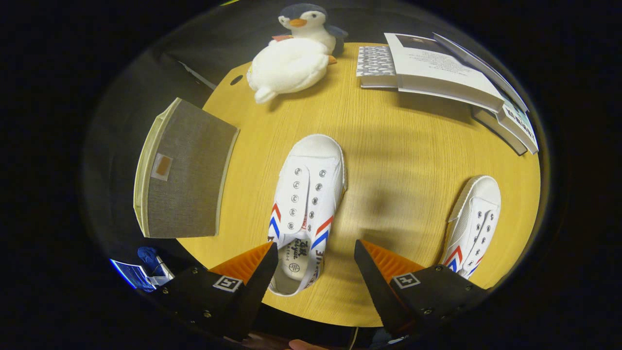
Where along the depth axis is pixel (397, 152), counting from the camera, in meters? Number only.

0.208

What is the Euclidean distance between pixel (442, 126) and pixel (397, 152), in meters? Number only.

0.112

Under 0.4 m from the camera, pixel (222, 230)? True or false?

True.

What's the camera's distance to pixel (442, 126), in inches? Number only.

7.4

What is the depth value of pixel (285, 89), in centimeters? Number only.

24.1

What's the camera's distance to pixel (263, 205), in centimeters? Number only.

25.8

